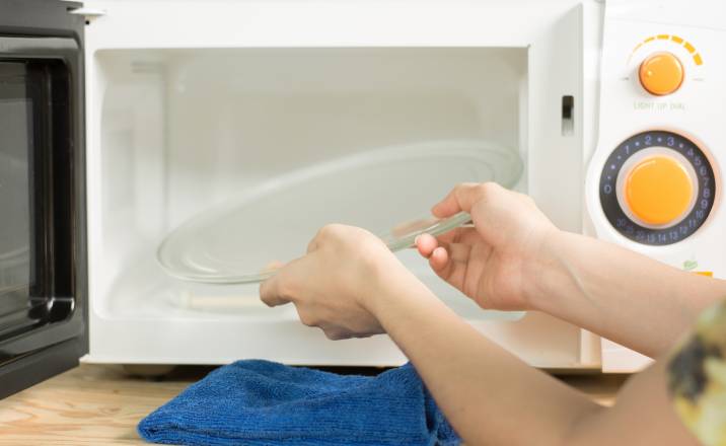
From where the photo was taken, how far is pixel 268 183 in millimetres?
1089

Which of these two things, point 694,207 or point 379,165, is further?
point 379,165

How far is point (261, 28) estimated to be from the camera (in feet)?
2.94

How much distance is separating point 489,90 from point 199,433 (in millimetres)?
514

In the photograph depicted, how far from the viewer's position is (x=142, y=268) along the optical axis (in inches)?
41.0

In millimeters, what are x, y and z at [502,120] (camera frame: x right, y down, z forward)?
(154, -114, 1059)

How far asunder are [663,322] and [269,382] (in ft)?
1.07

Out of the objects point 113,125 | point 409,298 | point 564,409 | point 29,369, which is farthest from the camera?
point 113,125

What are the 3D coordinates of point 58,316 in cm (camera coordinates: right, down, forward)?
(-28, 8, 86)

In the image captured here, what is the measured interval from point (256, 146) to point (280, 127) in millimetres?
37

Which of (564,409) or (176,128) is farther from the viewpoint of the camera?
(176,128)

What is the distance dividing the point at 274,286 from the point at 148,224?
0.30 metres

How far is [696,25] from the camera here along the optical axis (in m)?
0.85

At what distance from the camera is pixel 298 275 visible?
80cm

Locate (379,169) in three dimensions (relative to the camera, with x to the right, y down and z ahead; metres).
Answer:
(0.02, -0.06, 1.06)

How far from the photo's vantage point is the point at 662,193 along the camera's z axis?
2.75 ft

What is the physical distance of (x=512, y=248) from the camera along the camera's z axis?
2.66 ft

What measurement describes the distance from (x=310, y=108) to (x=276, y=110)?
0.14ft

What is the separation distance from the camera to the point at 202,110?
3.64ft

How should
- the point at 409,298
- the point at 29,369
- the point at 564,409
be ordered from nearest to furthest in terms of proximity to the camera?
the point at 564,409 → the point at 409,298 → the point at 29,369

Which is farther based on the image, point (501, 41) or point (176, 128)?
point (176, 128)

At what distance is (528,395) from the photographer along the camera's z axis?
1.61ft

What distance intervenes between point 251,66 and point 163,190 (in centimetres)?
17
